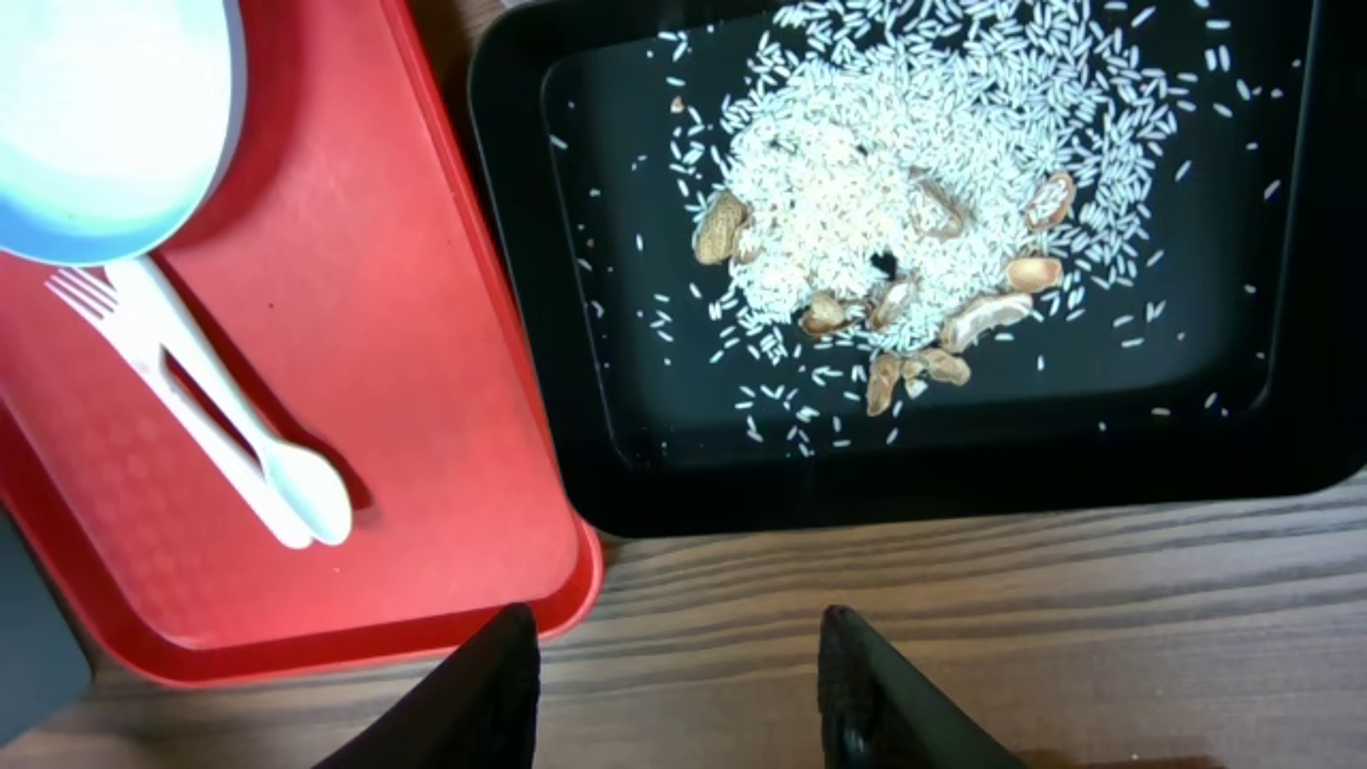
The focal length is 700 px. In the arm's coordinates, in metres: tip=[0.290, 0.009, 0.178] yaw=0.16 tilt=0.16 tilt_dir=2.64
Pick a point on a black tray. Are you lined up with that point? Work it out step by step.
Black tray: at (1004, 449)
Spot straight below the gripper: (739, 321)
Gap right in the picture ≈ 0.104 m
Gap up in the picture ≈ -0.046 m
Picture right, in the arm's axes = (cos(yaw), sin(yaw)) = (cos(0.16), sin(0.16)) = (0.987, 0.159)
Picture up, in the arm's axes = (-sin(yaw), cos(yaw)) = (-0.159, 0.987)
Move = gap right · picture right + gap up · picture up = 0.104 · (0.987, 0.159) + (-0.046) · (-0.159, 0.987) = (0.110, -0.029) m
Target = tip + move = (0.290, 0.009) + (0.110, -0.029) = (0.400, -0.020) m
Length of the move = √(0.110² + (-0.029)²) = 0.114 m
Lined up (within 0.02 m)? 0.114 ≥ 0.02, so no
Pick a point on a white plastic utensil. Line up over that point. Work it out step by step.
White plastic utensil: at (302, 477)
Spot straight below the gripper: (739, 321)
Gap right in the picture ≈ -0.196 m
Gap up in the picture ≈ -0.080 m
Picture right, in the arm's axes = (cos(yaw), sin(yaw)) = (cos(0.16), sin(0.16)) = (0.987, 0.159)
Picture up, in the arm's axes = (-sin(yaw), cos(yaw)) = (-0.159, 0.987)
Move = gap right · picture right + gap up · picture up = -0.196 · (0.987, 0.159) + (-0.080) · (-0.159, 0.987) = (-0.181, -0.110) m
Target = tip + move = (0.290, 0.009) + (-0.181, -0.110) = (0.109, -0.101) m
Length of the move = √((-0.181)² + (-0.110)²) = 0.212 m
Lined up before moving (within 0.02 m)? 0.212 ≥ 0.02, so no
